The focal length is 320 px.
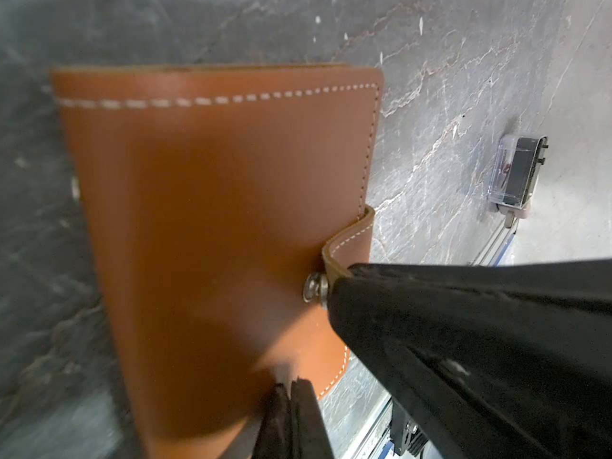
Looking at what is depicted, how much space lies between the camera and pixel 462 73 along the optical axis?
179 mm

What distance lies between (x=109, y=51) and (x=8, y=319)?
0.148 feet

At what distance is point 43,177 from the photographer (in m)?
0.050

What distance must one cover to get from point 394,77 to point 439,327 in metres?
0.097

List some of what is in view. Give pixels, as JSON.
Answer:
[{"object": "closed card holder", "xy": [212, 199]}]

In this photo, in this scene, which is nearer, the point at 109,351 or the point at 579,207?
the point at 109,351

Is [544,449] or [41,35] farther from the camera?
[544,449]

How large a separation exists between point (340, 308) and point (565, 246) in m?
0.567

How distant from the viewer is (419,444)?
290 mm

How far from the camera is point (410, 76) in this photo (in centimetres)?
13.6

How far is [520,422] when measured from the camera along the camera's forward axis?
0.251ft

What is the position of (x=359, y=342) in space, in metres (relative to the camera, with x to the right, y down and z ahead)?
(0.013, 0.026, 0.079)

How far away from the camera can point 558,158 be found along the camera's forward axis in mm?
462

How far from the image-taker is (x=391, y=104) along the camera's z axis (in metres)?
0.130

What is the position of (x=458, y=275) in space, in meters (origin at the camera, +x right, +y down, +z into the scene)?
(0.031, 0.009, 0.068)

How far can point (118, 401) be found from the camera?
70 mm

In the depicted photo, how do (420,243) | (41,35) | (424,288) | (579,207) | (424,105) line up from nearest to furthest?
1. (41,35)
2. (424,288)
3. (424,105)
4. (420,243)
5. (579,207)
